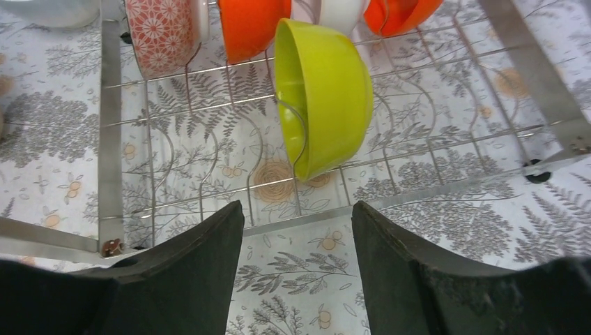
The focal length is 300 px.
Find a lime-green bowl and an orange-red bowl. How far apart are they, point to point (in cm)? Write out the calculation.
Lime-green bowl: pixel (323, 80), depth ≈ 16.7 cm
Orange-red bowl: pixel (251, 17), depth ≈ 23.6 cm
Difference across the image ≈ 8.7 cm
Depth difference = 23.6 - 16.7 = 6.9 cm
Straight-line distance = √(difference across the image² + depth difference²) = √(8.7² + 6.9²) = 11.1 cm
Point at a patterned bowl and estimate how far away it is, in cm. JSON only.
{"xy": [169, 22], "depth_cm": 22.2}
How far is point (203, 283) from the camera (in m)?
0.090
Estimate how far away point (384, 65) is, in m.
0.337
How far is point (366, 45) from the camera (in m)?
0.347
